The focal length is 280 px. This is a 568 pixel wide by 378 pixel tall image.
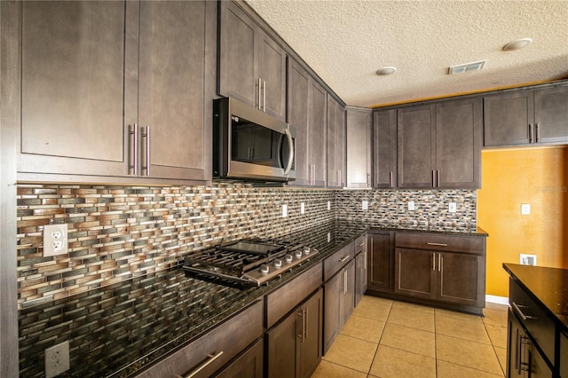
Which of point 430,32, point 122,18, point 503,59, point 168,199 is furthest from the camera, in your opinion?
point 503,59

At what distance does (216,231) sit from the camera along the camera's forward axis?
192 cm

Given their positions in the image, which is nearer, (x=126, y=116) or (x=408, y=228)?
(x=126, y=116)

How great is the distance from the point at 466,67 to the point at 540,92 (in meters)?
1.08

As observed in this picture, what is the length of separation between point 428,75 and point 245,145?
223cm

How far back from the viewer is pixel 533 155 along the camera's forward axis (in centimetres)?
321

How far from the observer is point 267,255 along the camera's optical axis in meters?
1.68

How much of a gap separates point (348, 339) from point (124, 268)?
211cm

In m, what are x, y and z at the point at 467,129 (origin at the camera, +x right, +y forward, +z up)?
(2.14, 3.24, 0.70)

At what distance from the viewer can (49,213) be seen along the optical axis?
3.59ft

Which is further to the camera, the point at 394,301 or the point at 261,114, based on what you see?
the point at 394,301

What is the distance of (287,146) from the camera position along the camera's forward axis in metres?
1.99

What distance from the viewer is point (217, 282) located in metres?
1.41

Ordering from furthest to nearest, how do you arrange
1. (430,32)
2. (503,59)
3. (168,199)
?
(503,59) → (430,32) → (168,199)

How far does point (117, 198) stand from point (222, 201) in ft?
2.47

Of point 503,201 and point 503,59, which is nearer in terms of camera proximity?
point 503,59

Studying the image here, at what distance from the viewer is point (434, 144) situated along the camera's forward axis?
3.39 metres

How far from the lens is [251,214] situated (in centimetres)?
231

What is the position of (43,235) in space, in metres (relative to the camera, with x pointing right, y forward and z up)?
(-0.93, 1.07, -0.18)

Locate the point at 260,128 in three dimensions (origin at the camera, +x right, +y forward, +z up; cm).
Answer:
(-15, 174, 38)

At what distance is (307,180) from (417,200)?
2008 millimetres

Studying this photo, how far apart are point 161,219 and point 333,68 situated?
2048mm

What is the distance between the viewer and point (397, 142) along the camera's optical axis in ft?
11.8
